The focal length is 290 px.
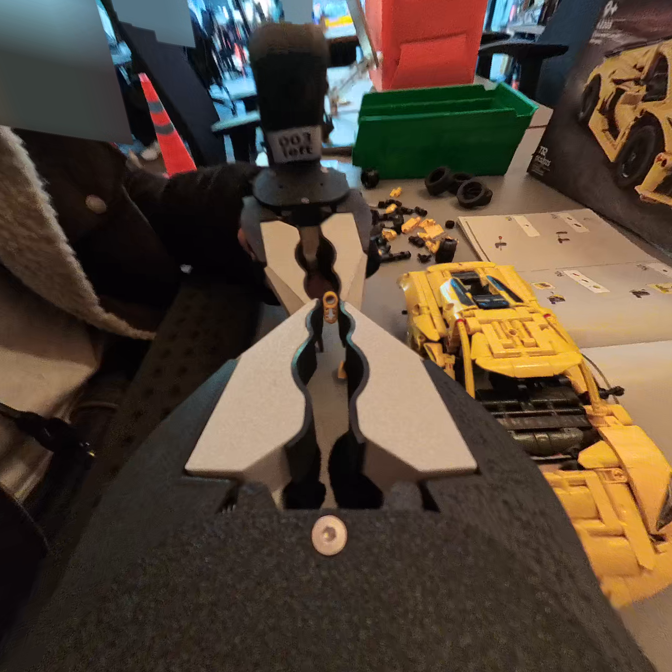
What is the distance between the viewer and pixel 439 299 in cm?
26.4

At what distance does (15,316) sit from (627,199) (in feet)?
2.276

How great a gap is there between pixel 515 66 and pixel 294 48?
400.0cm

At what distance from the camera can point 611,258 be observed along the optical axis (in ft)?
1.158

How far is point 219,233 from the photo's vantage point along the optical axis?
314 mm

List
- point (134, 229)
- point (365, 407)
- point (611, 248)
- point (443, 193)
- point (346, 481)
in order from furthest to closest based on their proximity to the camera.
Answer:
point (443, 193)
point (611, 248)
point (134, 229)
point (346, 481)
point (365, 407)

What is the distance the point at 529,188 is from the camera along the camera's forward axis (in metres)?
0.494

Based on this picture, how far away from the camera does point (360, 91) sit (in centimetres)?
107.3

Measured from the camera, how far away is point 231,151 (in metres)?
1.408

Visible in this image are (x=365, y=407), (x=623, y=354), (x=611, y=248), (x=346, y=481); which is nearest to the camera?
(x=365, y=407)

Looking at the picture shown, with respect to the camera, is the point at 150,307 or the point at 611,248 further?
the point at 611,248

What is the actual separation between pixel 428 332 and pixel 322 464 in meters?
0.135

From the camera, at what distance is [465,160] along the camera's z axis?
0.521 meters

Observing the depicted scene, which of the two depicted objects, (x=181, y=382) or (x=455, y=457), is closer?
(x=455, y=457)

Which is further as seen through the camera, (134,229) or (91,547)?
(134,229)

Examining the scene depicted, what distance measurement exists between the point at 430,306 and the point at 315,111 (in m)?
0.171

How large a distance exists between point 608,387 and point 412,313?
0.496 feet

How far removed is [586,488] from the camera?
0.166 m

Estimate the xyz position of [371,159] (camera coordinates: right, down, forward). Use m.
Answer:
(0.065, -0.323, 0.530)

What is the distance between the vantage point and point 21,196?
0.193 metres

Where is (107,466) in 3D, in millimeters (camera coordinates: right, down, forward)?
(-166, 95, 211)

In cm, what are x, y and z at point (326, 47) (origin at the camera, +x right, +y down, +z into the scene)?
(-0.5, -15.8, 15.9)

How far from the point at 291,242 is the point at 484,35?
5.292ft
